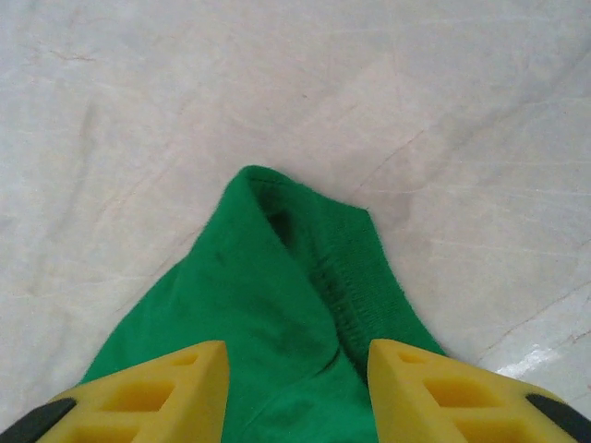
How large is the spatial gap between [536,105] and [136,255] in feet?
0.530

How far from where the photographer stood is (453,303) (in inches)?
5.21

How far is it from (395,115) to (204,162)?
0.075 meters

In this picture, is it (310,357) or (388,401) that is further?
(310,357)

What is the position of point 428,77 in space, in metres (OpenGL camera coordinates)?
(0.048, 0.050, -0.124)

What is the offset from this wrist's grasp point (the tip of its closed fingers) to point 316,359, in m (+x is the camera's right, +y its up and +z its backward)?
(0.008, -0.018, -0.049)

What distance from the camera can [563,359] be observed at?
5.00 inches

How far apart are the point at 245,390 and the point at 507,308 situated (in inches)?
4.14

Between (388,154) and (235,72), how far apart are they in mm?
66

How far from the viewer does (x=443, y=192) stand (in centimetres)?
12.8

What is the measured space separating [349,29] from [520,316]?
0.389 ft

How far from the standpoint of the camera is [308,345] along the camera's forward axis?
0.463ft

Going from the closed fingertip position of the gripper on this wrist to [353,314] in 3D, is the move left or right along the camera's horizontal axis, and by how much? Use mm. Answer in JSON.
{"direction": "right", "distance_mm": 22}

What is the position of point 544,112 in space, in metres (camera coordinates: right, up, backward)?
(0.084, 0.037, -0.119)

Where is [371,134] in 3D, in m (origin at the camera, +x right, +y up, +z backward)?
(0.029, 0.032, -0.131)

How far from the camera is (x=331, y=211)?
0.134 metres

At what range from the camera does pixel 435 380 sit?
0.070 meters

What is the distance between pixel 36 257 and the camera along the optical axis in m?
0.167

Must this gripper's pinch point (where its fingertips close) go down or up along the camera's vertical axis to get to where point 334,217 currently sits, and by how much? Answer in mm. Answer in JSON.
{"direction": "up", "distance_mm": 37}

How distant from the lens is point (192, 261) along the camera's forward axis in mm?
143

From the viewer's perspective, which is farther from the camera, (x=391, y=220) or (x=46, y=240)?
(x=46, y=240)

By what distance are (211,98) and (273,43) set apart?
0.031 metres

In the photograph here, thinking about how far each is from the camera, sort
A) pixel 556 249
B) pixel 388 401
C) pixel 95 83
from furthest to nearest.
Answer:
1. pixel 95 83
2. pixel 556 249
3. pixel 388 401

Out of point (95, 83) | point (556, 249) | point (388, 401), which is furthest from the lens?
point (95, 83)

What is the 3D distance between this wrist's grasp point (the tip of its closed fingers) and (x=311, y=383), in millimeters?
59

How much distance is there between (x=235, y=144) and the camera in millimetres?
141

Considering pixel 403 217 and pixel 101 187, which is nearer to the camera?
pixel 403 217
